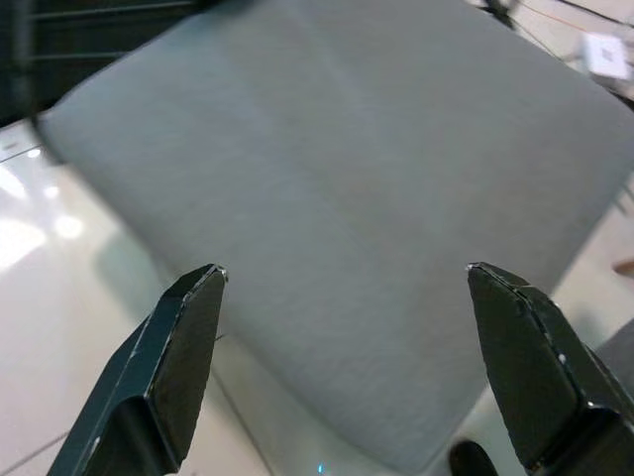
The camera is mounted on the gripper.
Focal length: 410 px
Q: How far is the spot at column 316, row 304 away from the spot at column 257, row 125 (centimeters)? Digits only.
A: 21.9
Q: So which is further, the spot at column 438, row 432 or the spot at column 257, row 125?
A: spot at column 257, row 125
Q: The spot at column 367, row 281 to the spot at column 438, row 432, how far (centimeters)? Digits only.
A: 15.0
